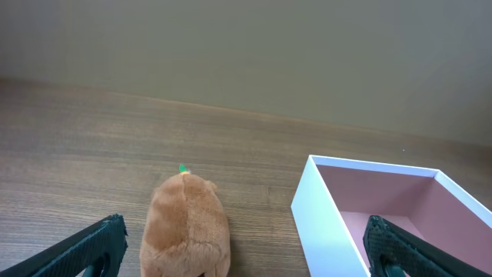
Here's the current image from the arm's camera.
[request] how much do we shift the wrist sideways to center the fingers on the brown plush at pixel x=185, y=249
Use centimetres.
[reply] Left 5.0 centimetres
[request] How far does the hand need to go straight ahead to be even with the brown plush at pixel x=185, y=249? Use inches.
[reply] ~2.9 inches
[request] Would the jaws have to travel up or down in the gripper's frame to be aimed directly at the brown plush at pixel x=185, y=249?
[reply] Down
